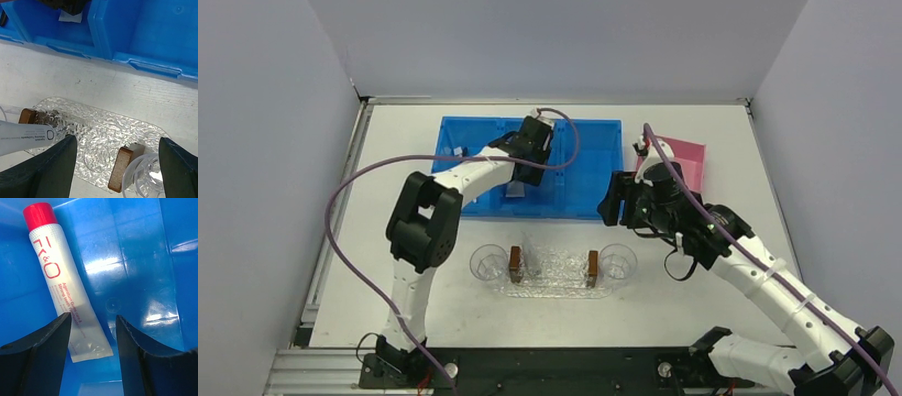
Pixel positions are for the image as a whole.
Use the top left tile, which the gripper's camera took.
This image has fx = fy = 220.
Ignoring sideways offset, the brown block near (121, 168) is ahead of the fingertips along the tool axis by 0.046 metres.
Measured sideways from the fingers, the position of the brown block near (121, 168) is 0.003 metres right.
